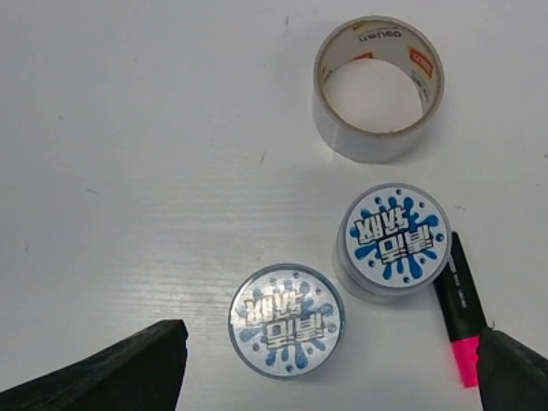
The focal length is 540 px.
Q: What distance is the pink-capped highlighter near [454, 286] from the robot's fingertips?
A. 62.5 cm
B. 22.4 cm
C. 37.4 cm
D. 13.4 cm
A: B.
